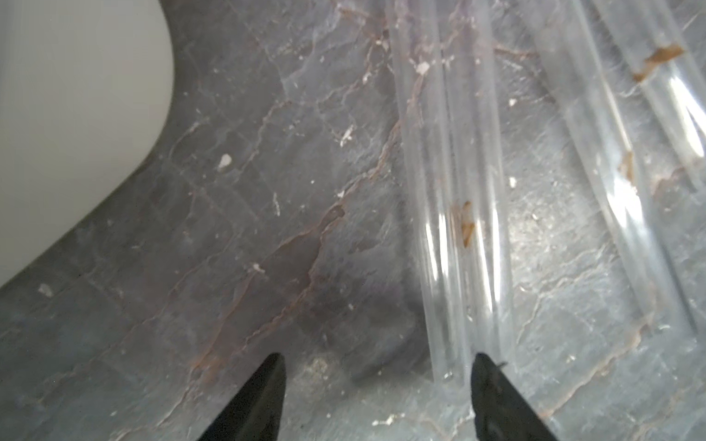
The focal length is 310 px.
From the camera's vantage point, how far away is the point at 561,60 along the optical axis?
0.096 metres

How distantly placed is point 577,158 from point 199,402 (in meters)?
0.153

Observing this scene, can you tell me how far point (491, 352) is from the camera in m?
0.114

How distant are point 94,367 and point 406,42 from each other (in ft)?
0.473

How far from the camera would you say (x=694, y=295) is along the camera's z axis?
0.362 ft

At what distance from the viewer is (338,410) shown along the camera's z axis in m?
0.117

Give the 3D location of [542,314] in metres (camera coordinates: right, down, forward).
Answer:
(0.070, 0.032, 0.111)

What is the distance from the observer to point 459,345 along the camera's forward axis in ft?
0.371

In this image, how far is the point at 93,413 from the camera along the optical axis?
0.117 meters

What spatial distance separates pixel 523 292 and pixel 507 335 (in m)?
0.016

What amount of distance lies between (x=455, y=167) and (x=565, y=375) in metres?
0.085

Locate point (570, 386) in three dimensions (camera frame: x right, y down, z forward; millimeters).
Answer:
(82, 58, 116)

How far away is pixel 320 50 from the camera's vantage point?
0.096 meters

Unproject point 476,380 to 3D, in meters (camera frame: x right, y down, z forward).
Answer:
(0.037, 0.044, 0.093)

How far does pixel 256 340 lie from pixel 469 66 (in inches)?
4.42

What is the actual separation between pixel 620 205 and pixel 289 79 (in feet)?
0.399

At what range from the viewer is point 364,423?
0.118 meters

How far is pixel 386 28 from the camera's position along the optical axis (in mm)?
94
